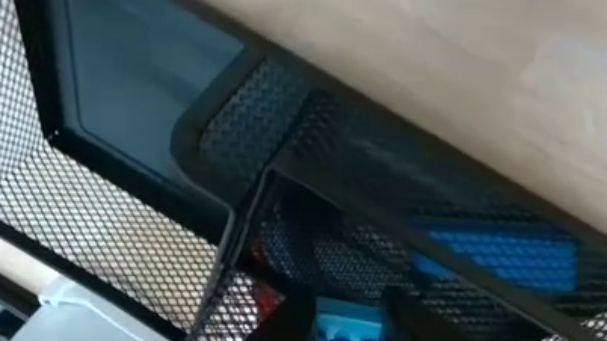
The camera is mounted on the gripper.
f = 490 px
What's the camera depth reading for the small blue clip located at 345,337? -> The depth is 10.4 cm.
how far left right up down to get on the small blue clip located at 345,337 -> Adjust 0.0 cm to the right and 0.4 cm down.
